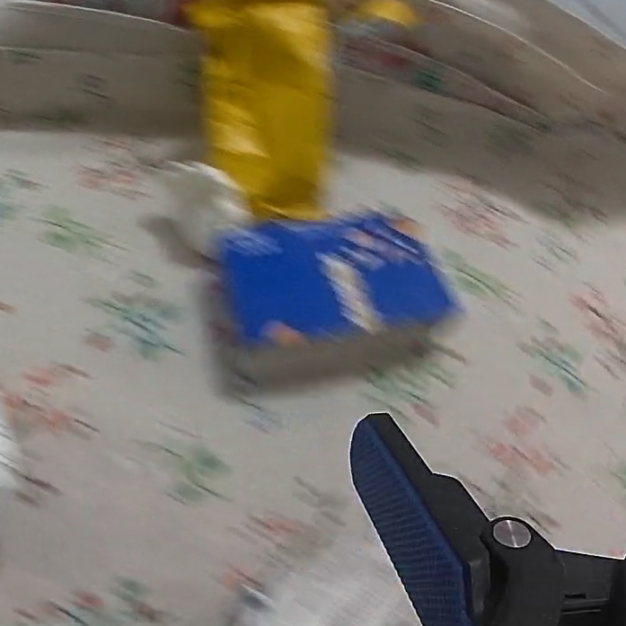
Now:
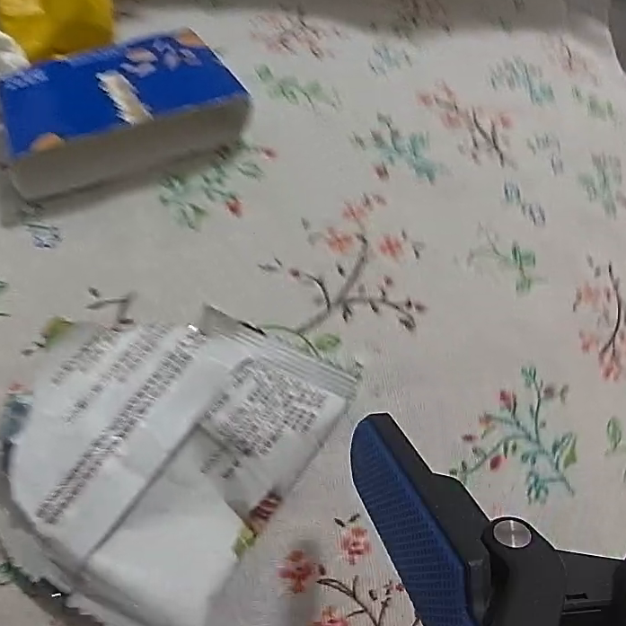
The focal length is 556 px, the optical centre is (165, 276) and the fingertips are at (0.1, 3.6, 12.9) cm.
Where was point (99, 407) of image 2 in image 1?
[317, 607]
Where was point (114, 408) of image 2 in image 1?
[329, 608]
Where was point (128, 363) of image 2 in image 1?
[340, 568]
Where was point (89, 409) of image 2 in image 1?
[310, 608]
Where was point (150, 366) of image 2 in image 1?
[359, 573]
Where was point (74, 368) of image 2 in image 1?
[295, 568]
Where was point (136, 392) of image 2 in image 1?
[347, 596]
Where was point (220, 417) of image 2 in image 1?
[405, 617]
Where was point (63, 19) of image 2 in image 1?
[282, 169]
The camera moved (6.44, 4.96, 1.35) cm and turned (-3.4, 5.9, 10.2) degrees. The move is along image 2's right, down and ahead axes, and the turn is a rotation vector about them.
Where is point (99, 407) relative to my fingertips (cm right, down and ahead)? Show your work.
Match in image 1: (317, 607)
Lens distortion: too large to triangulate
Estimated depth ≈ 13.7 cm
Right of the camera = (x - centre x) * depth / focal length = (99 - 165) * 13.7 / 556 = -1.6 cm
Down from the camera = (y - centre y) * depth / focal length = (407 - 276) * 13.7 / 556 = 3.2 cm
Offset = (right, down, depth) - fingertips = (-1.6, 3.2, 13.7) - (0.1, 3.6, 12.9) = (-1.7, -0.4, 0.8) cm
Between the fingers? maybe
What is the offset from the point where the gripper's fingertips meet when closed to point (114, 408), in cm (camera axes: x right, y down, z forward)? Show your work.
Match in image 1: (329, 608)
Lens distortion: too large to triangulate
Estimated depth ≈ 13.7 cm
Right of the camera = (x - centre x) * depth / focal length = (114 - 165) * 13.7 / 556 = -1.3 cm
Down from the camera = (y - centre y) * depth / focal length = (408 - 276) * 13.7 / 556 = 3.3 cm
Offset = (right, down, depth) - fingertips = (-1.3, 3.3, 13.7) - (0.1, 3.6, 12.9) = (-1.4, -0.3, 0.8) cm
Between the fingers? maybe
